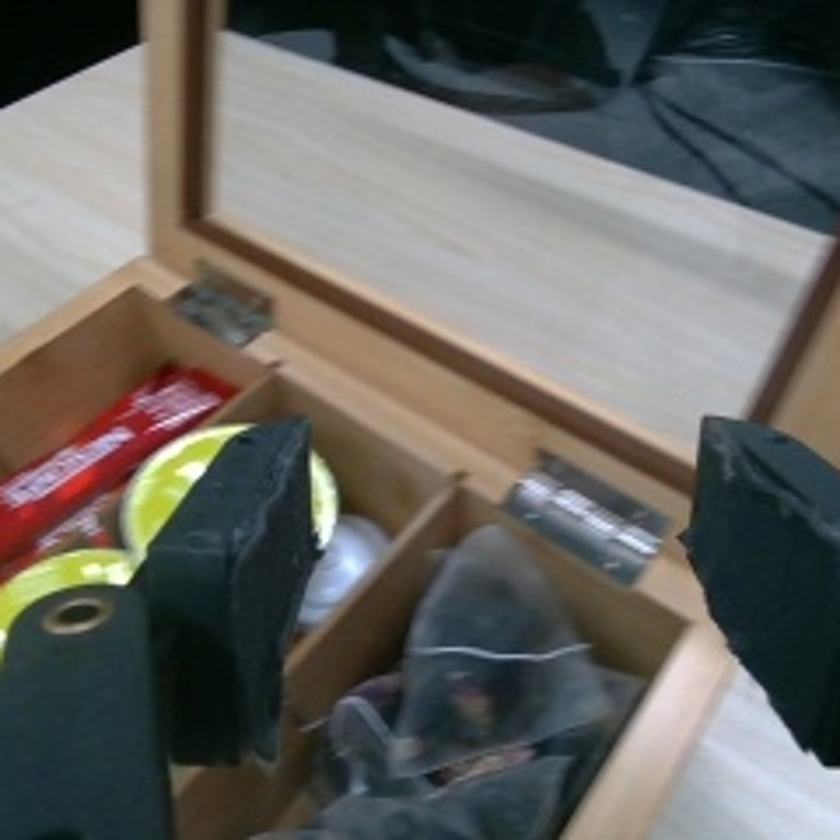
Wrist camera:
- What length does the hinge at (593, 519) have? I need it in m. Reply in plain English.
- Probably 0.038m.
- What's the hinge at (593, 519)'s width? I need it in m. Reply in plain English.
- About 0.019m across.
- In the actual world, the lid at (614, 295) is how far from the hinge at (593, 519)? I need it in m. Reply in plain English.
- About 0.056m apart.
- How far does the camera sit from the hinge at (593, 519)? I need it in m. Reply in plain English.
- Maybe 0.193m.
